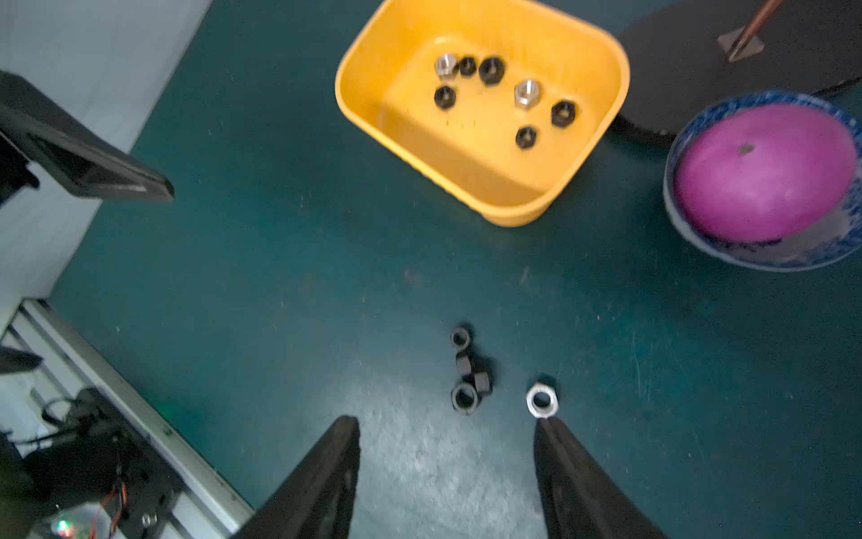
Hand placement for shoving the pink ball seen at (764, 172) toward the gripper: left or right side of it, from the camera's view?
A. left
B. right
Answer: B. right
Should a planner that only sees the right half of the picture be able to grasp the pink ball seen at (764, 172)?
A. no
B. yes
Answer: B. yes
